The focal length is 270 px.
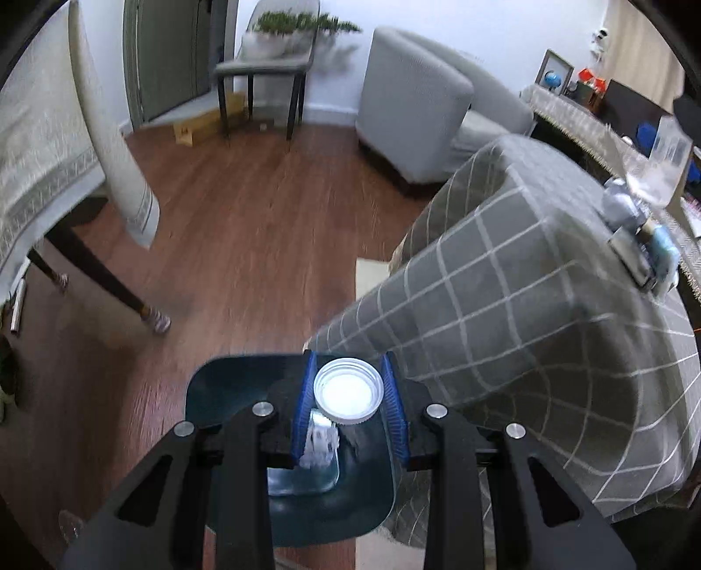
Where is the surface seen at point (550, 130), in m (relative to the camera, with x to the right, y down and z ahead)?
(1.161, -0.920, 1.005)

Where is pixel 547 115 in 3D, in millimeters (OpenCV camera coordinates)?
(1092, -954, 926)

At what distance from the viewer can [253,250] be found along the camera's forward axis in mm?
743

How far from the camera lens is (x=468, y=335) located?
0.560ft

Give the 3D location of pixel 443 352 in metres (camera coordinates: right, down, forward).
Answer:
(0.072, 0.047, 0.193)

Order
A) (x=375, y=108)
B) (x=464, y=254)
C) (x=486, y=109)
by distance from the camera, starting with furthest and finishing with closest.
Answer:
(x=486, y=109), (x=375, y=108), (x=464, y=254)

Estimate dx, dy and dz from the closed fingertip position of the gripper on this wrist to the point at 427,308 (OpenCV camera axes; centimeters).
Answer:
(6.2, -2.1, 7.4)

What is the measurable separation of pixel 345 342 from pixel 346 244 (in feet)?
1.762

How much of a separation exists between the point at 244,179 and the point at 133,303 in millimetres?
675

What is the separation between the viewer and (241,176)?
0.946m

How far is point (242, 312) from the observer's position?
2.062ft

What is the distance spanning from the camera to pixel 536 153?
0.229m

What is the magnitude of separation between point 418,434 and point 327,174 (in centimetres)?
109.3

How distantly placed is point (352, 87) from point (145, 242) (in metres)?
1.409

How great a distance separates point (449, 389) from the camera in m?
0.194

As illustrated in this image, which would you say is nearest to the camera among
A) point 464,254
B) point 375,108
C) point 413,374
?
point 464,254

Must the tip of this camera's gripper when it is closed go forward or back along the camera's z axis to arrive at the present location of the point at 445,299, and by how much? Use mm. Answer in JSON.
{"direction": "forward", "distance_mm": 59}

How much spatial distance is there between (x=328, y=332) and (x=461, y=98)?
30.21 inches

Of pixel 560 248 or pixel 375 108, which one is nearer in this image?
pixel 560 248

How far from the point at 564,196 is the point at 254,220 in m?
0.826

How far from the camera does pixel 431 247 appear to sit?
0.211 m

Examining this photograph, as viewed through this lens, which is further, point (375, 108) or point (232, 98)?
point (232, 98)

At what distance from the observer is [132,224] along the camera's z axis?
29.7 cm

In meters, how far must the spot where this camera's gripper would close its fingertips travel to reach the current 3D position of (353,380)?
0.013

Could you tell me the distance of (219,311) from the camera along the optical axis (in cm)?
61.7

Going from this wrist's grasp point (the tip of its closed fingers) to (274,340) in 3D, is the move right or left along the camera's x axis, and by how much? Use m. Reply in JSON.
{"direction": "left", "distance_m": 0.172}

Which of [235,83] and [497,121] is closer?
[497,121]
